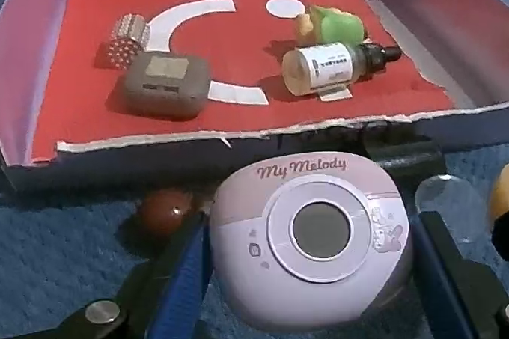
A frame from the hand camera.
If the camera had to face away from the red ball at x=165, y=215, which way would it rotate, left or right? Answer: right
To grab the dropper bottle at x=328, y=69 from the side while staying clear of the small studded roll at x=122, y=43, approach from its left or right side, camera's view? Answer: right
Does the right side of the frame lie nearer to the small studded roll at x=122, y=43 than the left side does? Answer: no
If the green toy at x=331, y=22 had to be moved to sit on the centre marker, should it go right or left? Answer: left
Always grabbing the leftmost remaining item in view, which of the green toy at x=331, y=22 or the red ball at x=165, y=215 gets picked second? Answer: the green toy
